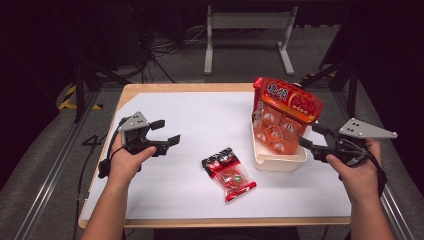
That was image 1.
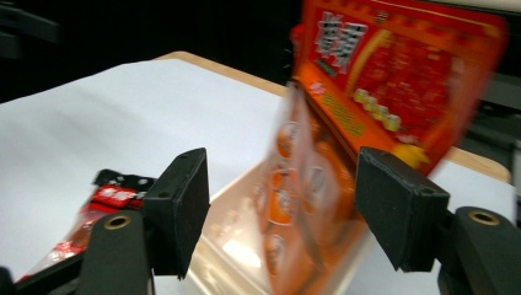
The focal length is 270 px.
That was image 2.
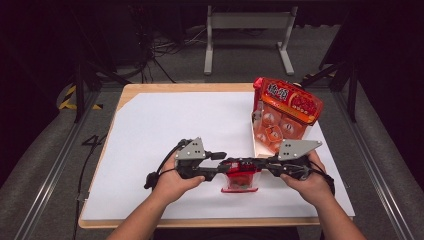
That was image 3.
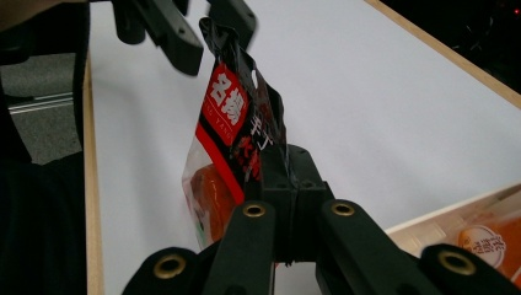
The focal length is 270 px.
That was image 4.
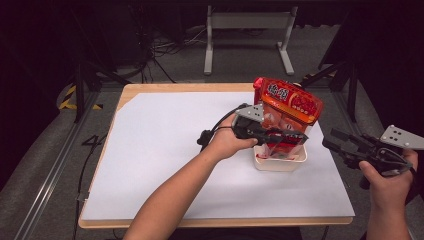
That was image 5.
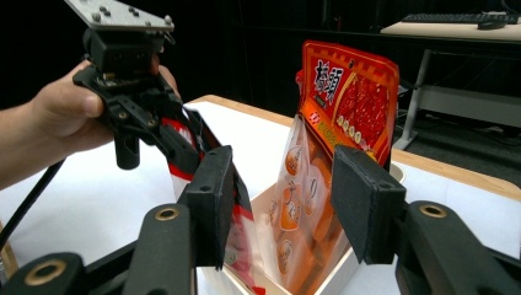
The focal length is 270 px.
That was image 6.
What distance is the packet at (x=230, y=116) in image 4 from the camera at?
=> 126 mm
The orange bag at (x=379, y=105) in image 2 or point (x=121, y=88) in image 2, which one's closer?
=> the orange bag at (x=379, y=105) in image 2
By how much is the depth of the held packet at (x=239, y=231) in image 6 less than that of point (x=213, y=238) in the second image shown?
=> 100 mm
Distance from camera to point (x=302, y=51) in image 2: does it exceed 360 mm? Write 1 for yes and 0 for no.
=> 0
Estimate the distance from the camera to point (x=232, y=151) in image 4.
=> 130 mm
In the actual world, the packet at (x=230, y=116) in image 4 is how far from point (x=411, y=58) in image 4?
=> 399 mm
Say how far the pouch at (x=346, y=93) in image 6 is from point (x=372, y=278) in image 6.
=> 215 mm
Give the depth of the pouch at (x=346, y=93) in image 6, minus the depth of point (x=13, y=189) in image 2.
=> -114 mm
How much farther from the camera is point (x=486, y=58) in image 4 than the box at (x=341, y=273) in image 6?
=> 1447 mm
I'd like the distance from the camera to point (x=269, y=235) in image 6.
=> 352 mm
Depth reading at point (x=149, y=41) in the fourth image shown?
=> 380 mm
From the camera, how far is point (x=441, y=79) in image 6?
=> 1681 mm
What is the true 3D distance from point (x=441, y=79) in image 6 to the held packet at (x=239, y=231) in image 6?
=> 1962 mm
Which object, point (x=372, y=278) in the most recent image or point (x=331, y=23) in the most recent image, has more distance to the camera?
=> point (x=331, y=23) in the most recent image
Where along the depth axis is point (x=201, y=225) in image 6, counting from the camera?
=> 71 mm
